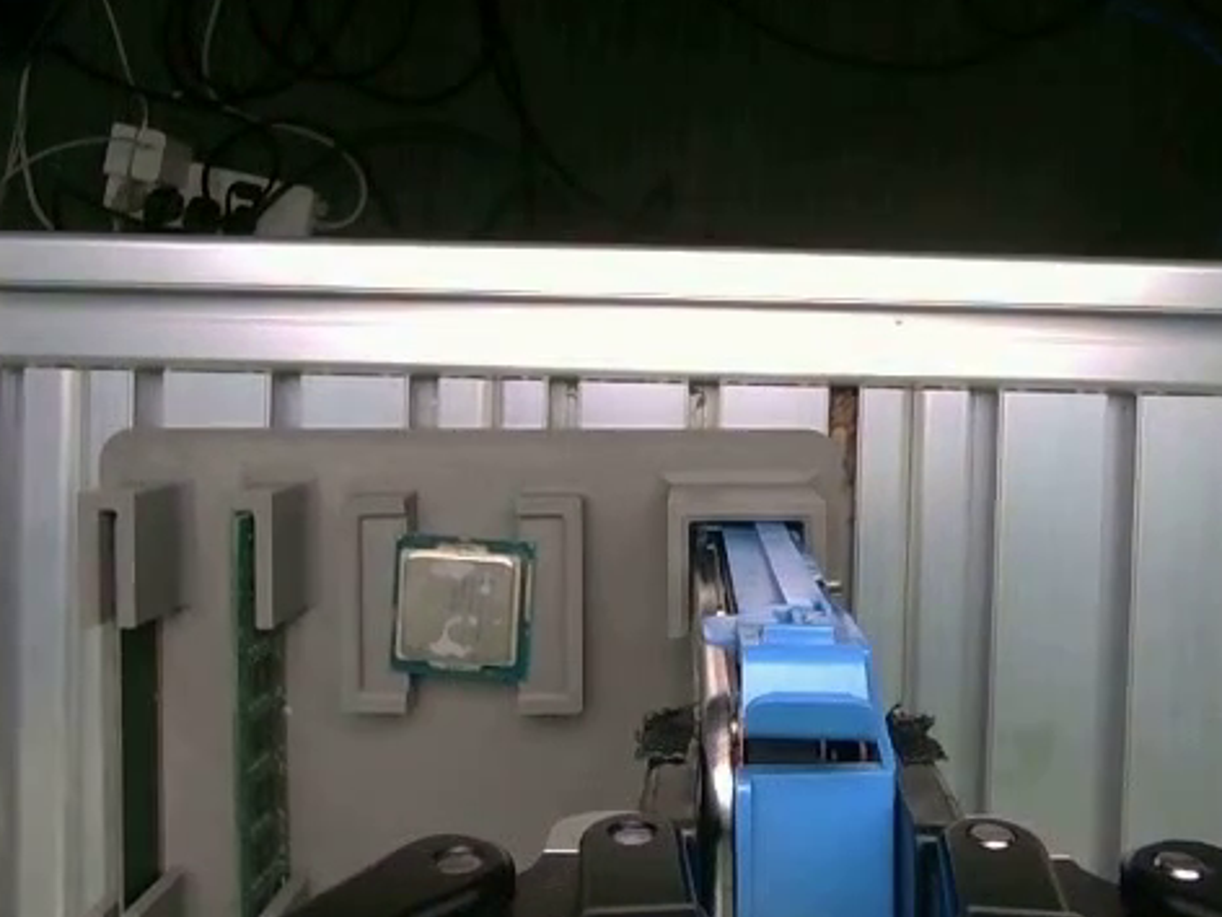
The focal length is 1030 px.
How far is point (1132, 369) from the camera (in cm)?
29.1
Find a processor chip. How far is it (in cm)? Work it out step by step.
Location: (462, 589)
Opposite edges: (458, 672), (465, 540)
Size in the image = sqrt((465 - 458)^2 + (672 - 540)^2) = 132 px
True size ≈ 3.6 cm
Depth = focal length * true size / size in the image = 1030 * 3.6 / 132 = 28.1 cm
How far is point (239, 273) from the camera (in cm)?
28.8
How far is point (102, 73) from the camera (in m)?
1.12
